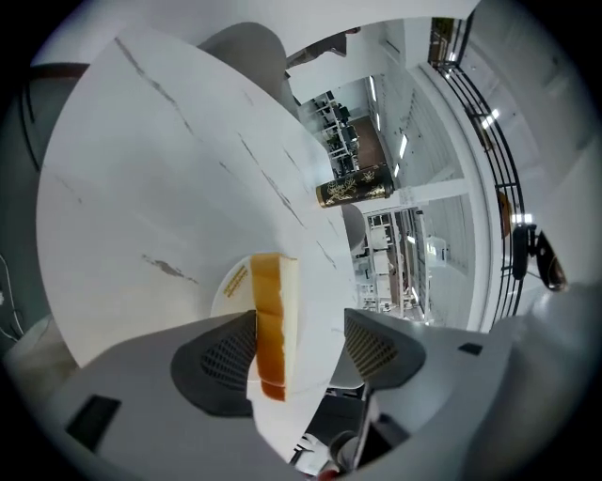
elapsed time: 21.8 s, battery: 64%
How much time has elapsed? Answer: 21.8 s
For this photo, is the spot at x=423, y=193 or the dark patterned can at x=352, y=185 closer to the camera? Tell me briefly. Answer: Pretty sure it's the dark patterned can at x=352, y=185.
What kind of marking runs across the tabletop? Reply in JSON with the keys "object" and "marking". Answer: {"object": "tabletop", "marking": "grey marble-like veins"}
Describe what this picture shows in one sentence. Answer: A wide-angle view shows a two-jawed gripper around a piece of bread over a table, with a dark cylindrical container near the table's edge and a bright indoor space beyond.
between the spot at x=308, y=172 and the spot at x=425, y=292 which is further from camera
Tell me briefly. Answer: Farther: the spot at x=425, y=292
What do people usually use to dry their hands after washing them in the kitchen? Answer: A towel
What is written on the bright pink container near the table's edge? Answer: The container is dark, not pink.
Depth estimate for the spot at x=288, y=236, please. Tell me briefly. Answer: I'd estimate 22.8 centimeters.
